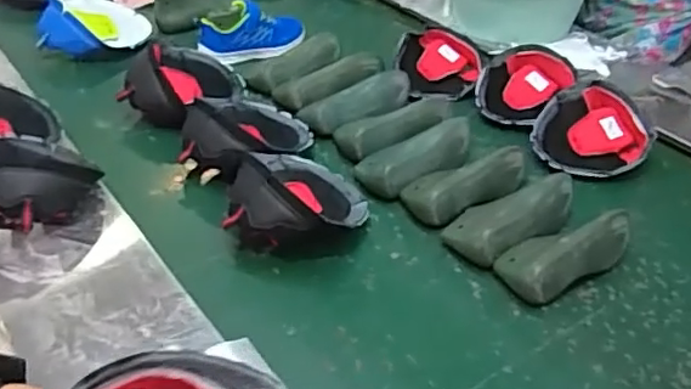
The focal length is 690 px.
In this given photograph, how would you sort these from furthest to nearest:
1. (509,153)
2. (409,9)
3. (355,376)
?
(409,9)
(509,153)
(355,376)

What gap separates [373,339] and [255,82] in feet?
1.90

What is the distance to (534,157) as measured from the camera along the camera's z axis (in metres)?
1.04

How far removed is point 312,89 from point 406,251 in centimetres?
38.4

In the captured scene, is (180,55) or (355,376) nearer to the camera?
(355,376)

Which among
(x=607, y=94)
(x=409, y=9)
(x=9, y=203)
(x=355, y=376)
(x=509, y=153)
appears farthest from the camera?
(x=409, y=9)

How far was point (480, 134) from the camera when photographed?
43.92 inches

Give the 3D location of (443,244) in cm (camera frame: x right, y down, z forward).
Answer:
(12.5, 6.3, 86.5)

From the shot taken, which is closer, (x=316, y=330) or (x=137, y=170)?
(x=316, y=330)

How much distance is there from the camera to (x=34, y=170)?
0.78m

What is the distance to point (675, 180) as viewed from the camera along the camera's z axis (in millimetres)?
1030

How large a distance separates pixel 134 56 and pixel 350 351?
752mm

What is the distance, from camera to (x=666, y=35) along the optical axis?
1400 mm

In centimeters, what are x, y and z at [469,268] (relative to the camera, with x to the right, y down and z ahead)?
(15.1, 8.9, 83.6)

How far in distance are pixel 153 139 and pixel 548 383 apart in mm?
665

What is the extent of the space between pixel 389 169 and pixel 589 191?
0.31 meters

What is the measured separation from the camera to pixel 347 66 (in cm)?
114.9

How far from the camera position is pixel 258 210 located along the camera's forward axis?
792 millimetres

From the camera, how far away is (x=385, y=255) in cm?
85.2

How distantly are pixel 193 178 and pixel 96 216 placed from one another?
0.504 feet

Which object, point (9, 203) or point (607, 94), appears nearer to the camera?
point (9, 203)

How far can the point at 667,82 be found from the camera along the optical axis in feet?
4.07

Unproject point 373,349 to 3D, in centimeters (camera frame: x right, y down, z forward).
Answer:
(3.0, 16.0, 72.3)
